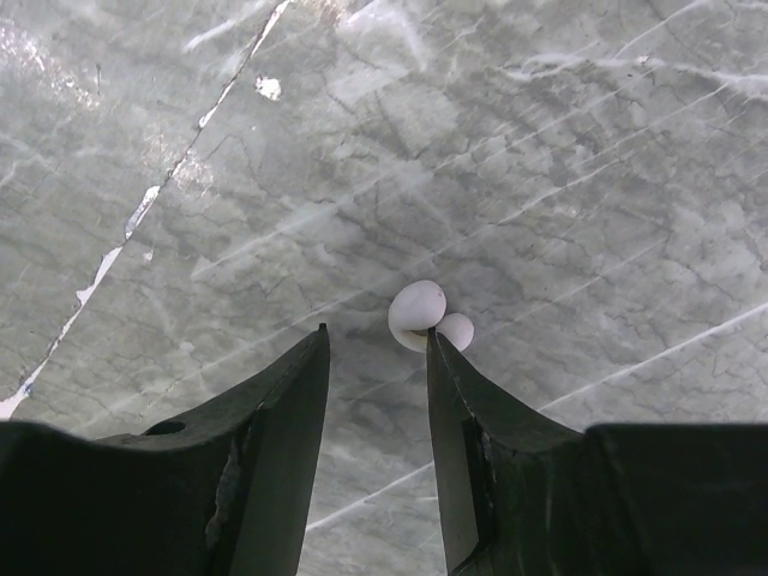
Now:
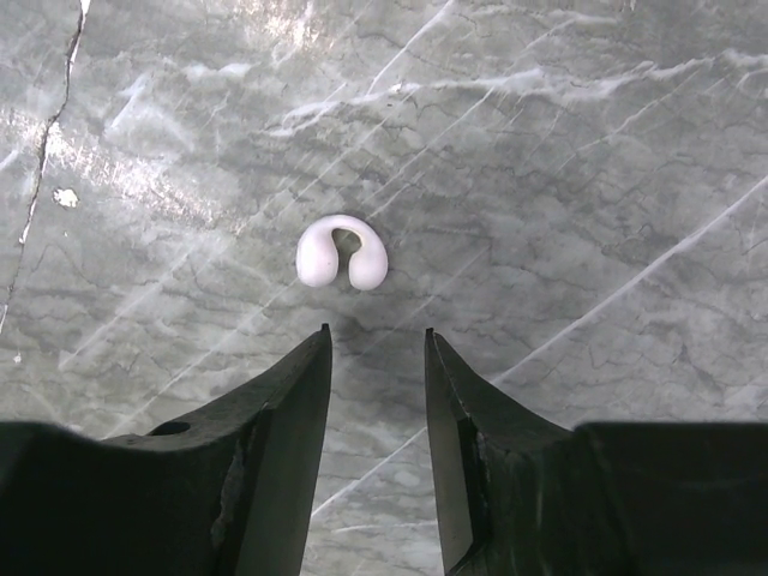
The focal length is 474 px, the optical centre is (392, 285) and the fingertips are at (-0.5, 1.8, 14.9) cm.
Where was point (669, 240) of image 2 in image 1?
out of view
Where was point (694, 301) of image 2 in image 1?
out of view
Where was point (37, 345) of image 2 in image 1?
[176, 245]
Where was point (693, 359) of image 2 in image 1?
out of view
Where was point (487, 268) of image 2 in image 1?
[657, 259]
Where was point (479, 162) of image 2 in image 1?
[688, 154]
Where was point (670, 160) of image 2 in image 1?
out of view
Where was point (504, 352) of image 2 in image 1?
[642, 345]
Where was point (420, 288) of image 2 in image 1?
[591, 266]
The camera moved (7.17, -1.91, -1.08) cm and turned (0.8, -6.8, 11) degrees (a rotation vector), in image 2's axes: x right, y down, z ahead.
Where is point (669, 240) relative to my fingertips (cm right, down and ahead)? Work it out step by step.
Match in image 1: out of view, so can't triangulate
Depth ≈ 15.5 cm
Right of the camera = (x − centre x) × depth ÷ focal length = (669 − 392) × 15.5 ÷ 474 = 9.1 cm
Down from the camera = (y − centre y) × depth ÷ focal length = (240 − 285) × 15.5 ÷ 474 = -1.5 cm
Offset = (right, down, depth) − fingertips = (9.1, -1.5, 15.5) − (-0.5, 1.8, 14.9) = (9.6, -3.3, 0.6) cm
Between the fingers? no
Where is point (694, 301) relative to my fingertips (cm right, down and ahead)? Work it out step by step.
Match in image 1: out of view, so can't triangulate
Depth ≈ 16.3 cm
Right of the camera = (x − centre x) × depth ÷ focal length = (694 − 392) × 16.3 ÷ 474 = 10.4 cm
Down from the camera = (y − centre y) × depth ÷ focal length = (301 − 285) × 16.3 ÷ 474 = 0.6 cm
Offset = (right, down, depth) − fingertips = (10.4, 0.6, 16.3) − (-0.5, 1.8, 14.9) = (10.9, -1.2, 1.4) cm
Between the fingers? no
